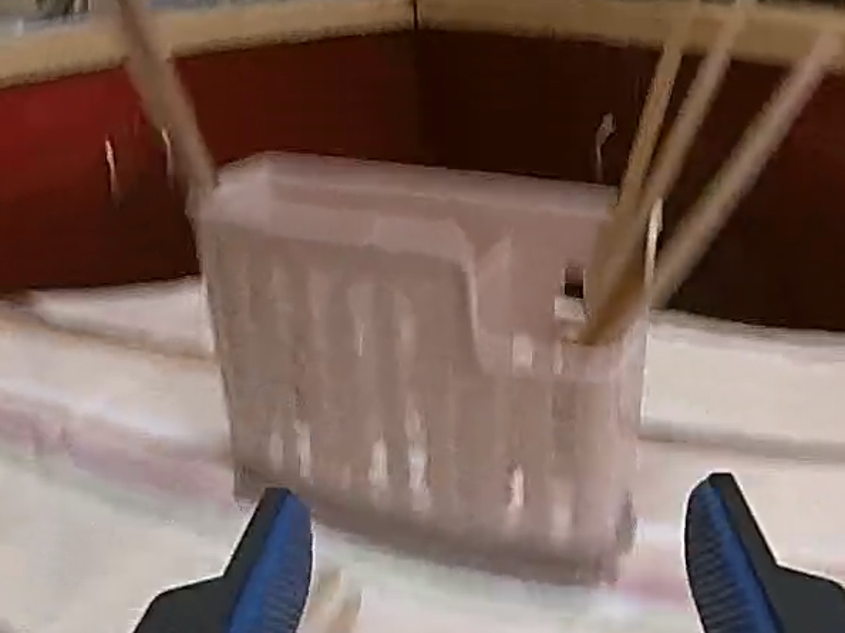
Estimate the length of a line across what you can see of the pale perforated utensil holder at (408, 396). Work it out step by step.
True size ≈ 16.0 cm
Edge pixels: (400, 546), (433, 167)
Size in pixels = √((433 − 400)² + (546 − 167)²) = 380 px
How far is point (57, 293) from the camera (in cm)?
85.0
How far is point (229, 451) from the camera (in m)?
0.434
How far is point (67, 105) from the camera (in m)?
0.806
